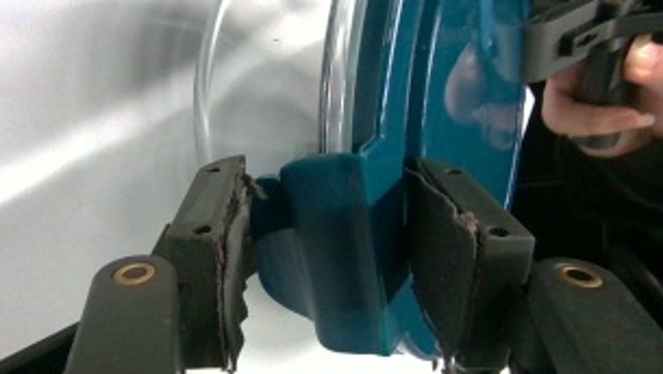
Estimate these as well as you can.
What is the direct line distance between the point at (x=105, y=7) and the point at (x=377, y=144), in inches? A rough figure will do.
5 in

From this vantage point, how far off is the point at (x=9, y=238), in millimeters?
116 mm

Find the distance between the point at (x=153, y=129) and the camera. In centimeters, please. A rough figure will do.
16 cm

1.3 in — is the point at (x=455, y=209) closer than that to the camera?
no

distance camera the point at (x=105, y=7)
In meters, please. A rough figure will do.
0.16 m

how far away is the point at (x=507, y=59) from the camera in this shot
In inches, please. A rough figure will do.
7 in

